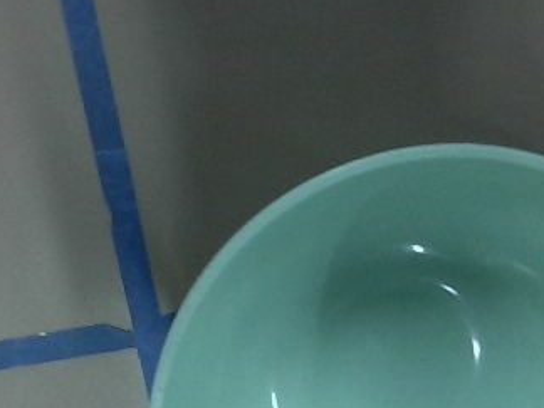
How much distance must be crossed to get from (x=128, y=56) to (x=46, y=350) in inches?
3.78

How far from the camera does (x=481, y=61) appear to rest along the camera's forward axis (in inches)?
9.78

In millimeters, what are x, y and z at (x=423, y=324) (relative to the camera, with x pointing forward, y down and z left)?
(246, 39, -49)

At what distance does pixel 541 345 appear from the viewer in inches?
9.59

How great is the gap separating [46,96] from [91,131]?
0.055 feet

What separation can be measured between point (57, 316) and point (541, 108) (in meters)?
0.168

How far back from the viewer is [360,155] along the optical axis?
24.9 centimetres

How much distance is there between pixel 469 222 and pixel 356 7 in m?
0.075

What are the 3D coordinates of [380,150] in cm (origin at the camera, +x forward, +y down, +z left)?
(24.9, -1.7, -3.4)

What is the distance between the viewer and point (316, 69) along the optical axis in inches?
9.69

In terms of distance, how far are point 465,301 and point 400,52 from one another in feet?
0.264

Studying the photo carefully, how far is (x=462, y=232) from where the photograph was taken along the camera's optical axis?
0.231 m

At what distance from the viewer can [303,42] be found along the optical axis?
0.805ft

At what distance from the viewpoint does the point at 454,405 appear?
25.0cm

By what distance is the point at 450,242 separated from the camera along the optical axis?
0.776 feet

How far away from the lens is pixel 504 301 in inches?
9.57

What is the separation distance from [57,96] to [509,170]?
0.137 metres

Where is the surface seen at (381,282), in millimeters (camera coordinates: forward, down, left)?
(242, 25, -34)
